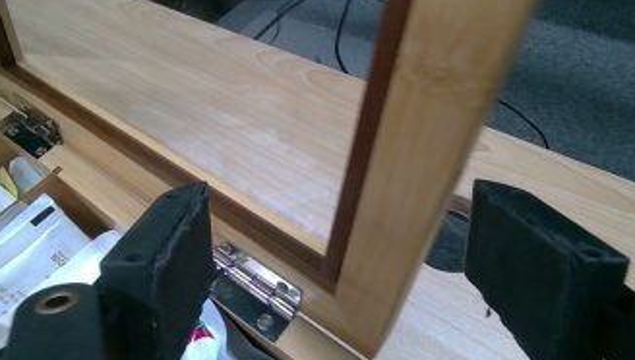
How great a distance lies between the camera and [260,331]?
5.35 inches

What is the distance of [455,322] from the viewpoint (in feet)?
0.676

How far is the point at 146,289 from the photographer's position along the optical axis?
0.210 feet

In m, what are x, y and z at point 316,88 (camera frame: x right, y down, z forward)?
(-0.001, -0.067, 0.309)

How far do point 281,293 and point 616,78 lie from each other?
1.450 metres

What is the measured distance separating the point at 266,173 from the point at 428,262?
110 mm

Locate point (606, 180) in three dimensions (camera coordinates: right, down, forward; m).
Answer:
(0.169, 0.001, 0.250)

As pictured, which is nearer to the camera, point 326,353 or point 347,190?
point 347,190

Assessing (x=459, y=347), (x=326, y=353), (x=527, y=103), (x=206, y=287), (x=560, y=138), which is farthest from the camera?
(x=527, y=103)

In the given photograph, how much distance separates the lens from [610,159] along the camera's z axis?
107.9 cm

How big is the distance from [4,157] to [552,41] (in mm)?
1519

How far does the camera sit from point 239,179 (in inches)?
10.34

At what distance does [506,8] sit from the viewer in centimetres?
6.6

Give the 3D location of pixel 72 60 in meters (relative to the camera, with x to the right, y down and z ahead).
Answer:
(-0.205, -0.099, 0.342)

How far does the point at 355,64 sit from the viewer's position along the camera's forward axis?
4.370 feet

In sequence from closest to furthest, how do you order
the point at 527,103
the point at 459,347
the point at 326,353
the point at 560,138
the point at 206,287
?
the point at 206,287
the point at 326,353
the point at 459,347
the point at 560,138
the point at 527,103

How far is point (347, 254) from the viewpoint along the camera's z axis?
0.368 ft

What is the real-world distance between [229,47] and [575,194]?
26.9 centimetres

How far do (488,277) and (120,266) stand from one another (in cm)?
7.3

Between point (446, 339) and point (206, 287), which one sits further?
point (446, 339)

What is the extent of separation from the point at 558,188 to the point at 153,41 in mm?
323

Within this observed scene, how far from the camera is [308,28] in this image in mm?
1445

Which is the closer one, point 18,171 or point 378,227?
point 378,227
